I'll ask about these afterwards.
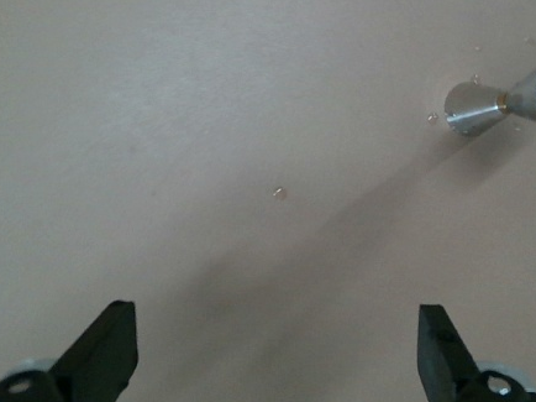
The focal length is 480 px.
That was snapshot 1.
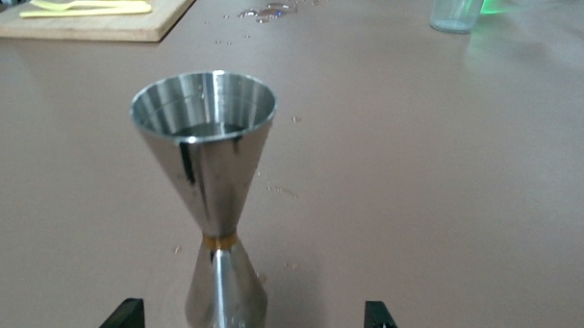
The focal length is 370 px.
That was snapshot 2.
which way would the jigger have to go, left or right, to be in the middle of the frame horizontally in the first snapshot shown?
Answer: Left
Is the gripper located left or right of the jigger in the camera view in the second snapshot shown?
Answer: Right
